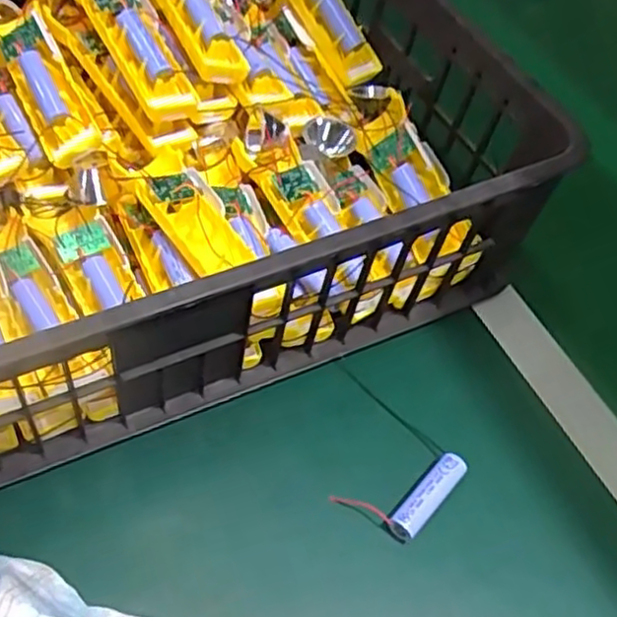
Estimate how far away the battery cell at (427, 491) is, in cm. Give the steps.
Opposite edges: (459, 457), (394, 537)
Real size: about 6.7 cm
Size in pixels = sqrt((459 - 394)^2 + (537 - 457)^2) = 103 px
Focal length: about 700 px
Depth = focal length * real size / size in pixels = 700 * 6.7 / 103 = 45.5 cm
